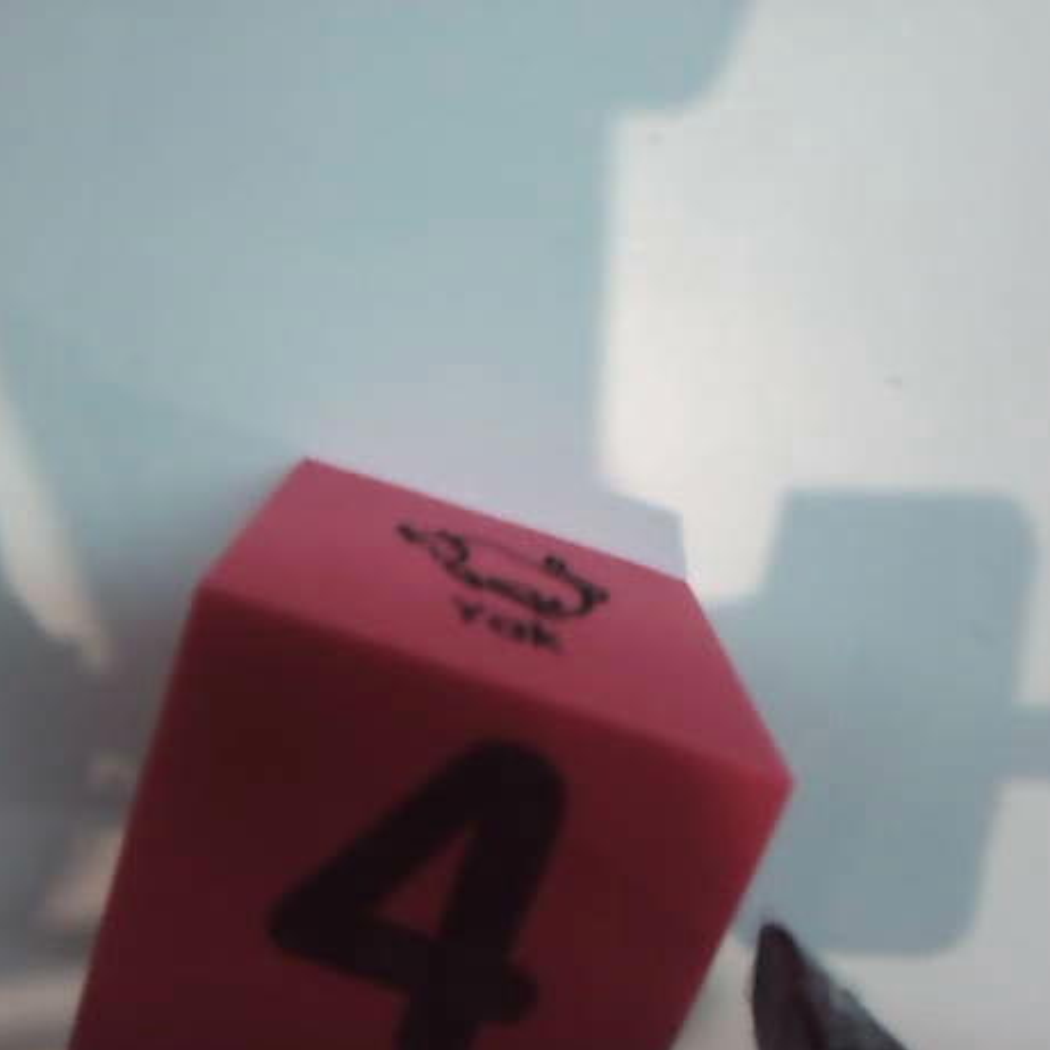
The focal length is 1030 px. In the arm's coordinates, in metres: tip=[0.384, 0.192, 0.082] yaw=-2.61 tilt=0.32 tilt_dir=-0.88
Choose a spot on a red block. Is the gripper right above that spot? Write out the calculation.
Red block: at (465, 784)
Spot straight below the gripper: (344, 946)
Gap right in the picture: about 0.012 m
Gap up in the picture: about 0.020 m
Picture right, in the arm's axes = (cos(yaw), sin(yaw)) = (cos(-2.61), sin(-2.61)) = (-0.862, -0.507)
Picture up, in the arm's axes = (-sin(yaw), cos(yaw)) = (0.507, -0.862)
Move = gap right * picture right + gap up * picture up = 0.012 * (-0.862, -0.507) + 0.020 * (0.507, -0.862) = (0.000, -0.023) m
New position = tip + move = (0.384, 0.192) + (0.000, -0.023) = (0.384, 0.169) m
Distance to move = sqrt(0.000^2 + (-0.023)^2) = 0.023 m
Lined up (within 0.02 m)? 0.023 >= 0.02, so no
